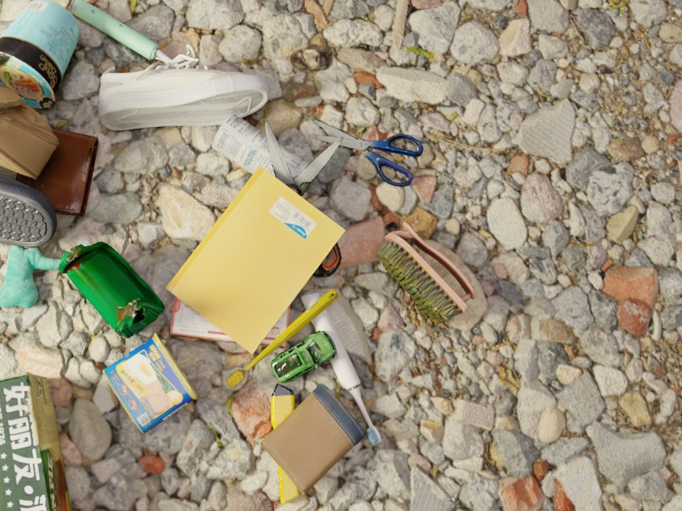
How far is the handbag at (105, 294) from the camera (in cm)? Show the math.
Opposite edges: (74, 247), (147, 326)
Actual span across the line of sight ≈ 13.7 cm
Span in the image = √((147 − 74)² + (326 − 247)²) = 108 px
Focal length ≈ 650 px
Distance from the camera = focal length × actual span / span in the image = 650 × 13.7 / 108 = 82.5 cm
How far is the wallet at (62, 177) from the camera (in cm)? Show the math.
Opposite edges: (74, 132), (57, 213)
Actual span across the line of sight ≈ 11.4 cm
Span in the image = √((74 − 57)² + (213 − 132)²) = 83 px
Distance from the camera = focal length × actual span / span in the image = 650 × 11.4 / 83 = 89.3 cm
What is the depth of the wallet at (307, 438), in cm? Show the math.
Opposite edges: (281, 468), (345, 407)
Actual span across the line of sight ≈ 11.3 cm
Span in the image = √((345 − 281)² + (468 − 407)²) = 88 px
Distance from the camera = focal length × actual span / span in the image = 650 × 11.3 / 88 = 83.5 cm
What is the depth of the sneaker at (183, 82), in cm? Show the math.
Opposite edges: (98, 91), (268, 82)
Actual span across the line of sight ≈ 24.0 cm
Span in the image = √((268 − 98)² + (91 − 82)²) = 170 px
Distance from the camera = focal length × actual span / span in the image = 650 × 24.0 / 170 = 91.8 cm
